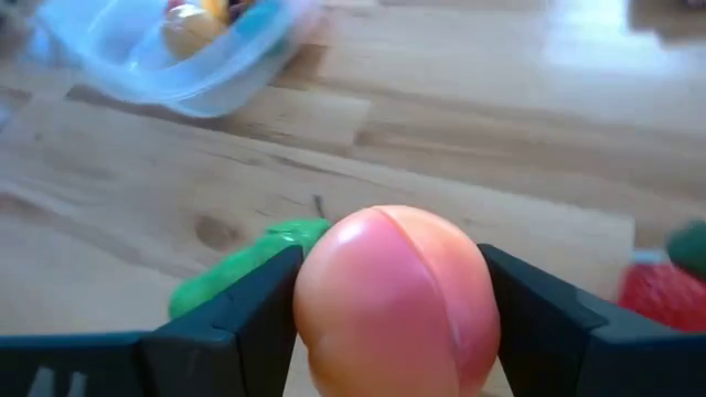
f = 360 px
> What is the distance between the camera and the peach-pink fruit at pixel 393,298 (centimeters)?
7.8cm.
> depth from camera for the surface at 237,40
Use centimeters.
It's 22.8cm away.
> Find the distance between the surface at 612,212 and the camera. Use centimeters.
Looks like 15.9cm.
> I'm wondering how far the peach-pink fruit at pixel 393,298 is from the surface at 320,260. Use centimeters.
Around 2.0cm, point to point.
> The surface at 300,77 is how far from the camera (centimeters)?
Maybe 25.4cm.
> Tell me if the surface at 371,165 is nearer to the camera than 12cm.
no
